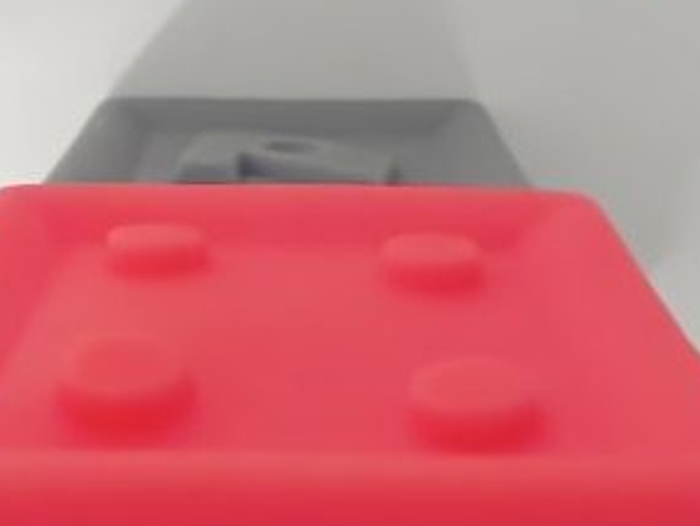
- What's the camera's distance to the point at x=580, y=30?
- 17.1 centimetres
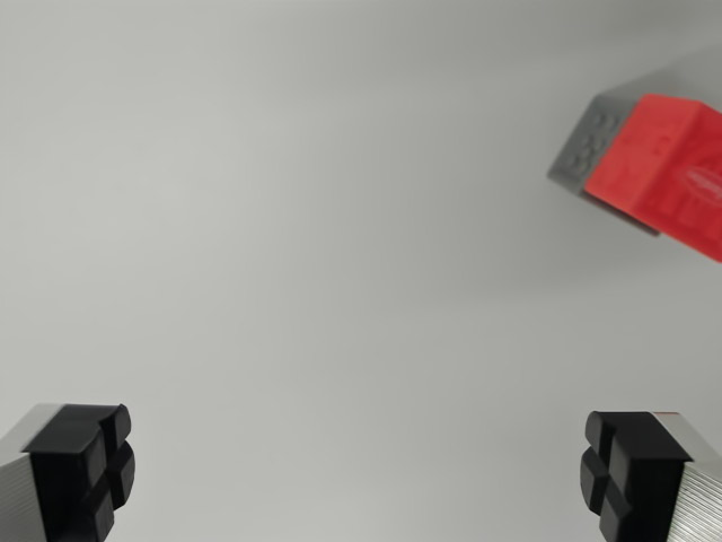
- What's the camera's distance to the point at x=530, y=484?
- 43.0 centimetres
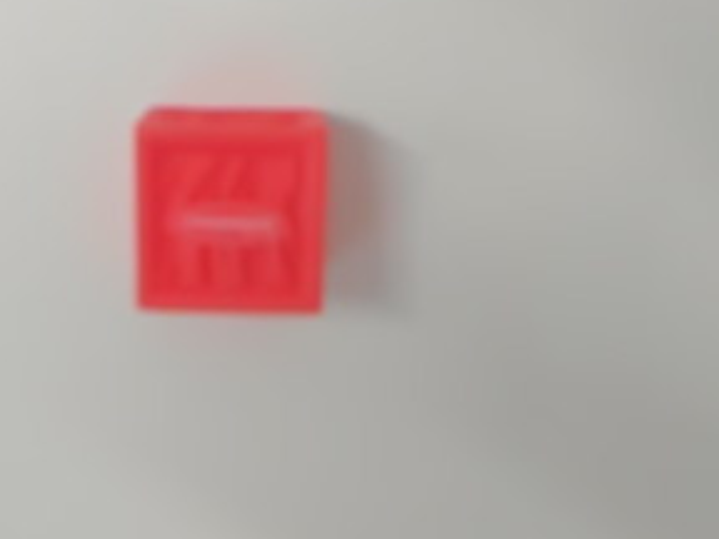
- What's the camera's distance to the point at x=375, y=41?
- 40.1 centimetres
